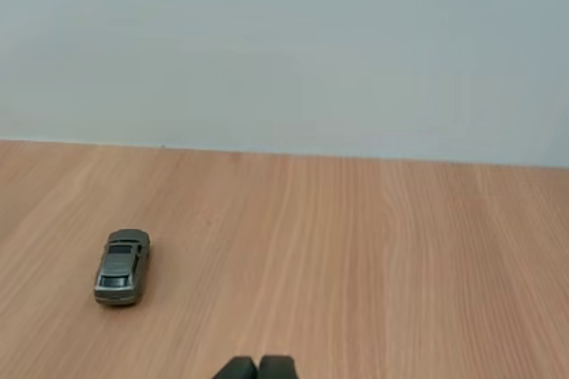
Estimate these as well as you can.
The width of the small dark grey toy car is 3 cm.
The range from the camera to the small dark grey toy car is 33 cm.
